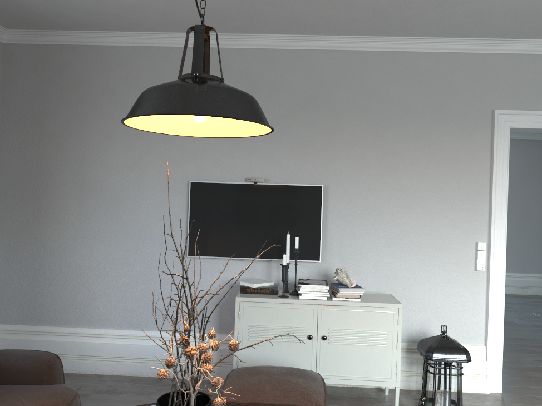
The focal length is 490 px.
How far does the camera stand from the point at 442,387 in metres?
3.37

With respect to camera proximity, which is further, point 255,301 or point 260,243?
point 260,243

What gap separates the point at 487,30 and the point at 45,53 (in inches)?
136

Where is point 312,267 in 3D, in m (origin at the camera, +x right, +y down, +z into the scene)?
(0.33, 0.51, 3.92)

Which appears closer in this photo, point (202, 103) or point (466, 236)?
point (202, 103)

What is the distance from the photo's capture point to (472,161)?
3.86m

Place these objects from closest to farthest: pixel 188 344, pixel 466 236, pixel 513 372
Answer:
pixel 188 344 < pixel 466 236 < pixel 513 372

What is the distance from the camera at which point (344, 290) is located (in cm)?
344

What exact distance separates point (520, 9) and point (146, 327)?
3563mm

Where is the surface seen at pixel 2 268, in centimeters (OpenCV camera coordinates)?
(-219, 54, 404)

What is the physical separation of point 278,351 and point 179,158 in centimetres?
169

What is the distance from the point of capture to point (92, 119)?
401 centimetres

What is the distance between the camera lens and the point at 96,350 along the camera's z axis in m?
3.96

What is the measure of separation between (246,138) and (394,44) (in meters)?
1.38

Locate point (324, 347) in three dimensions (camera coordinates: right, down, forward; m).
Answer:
(0.37, 1.00, 3.40)

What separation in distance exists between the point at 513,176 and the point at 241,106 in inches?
320

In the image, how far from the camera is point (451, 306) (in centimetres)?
387

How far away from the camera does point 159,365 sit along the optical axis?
3938 mm

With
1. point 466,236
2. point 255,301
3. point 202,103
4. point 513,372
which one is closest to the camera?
point 202,103

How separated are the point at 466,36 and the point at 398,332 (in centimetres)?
227

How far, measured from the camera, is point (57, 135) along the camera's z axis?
4.02m

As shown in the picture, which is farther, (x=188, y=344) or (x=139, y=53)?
(x=139, y=53)

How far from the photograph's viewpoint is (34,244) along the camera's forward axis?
403 cm
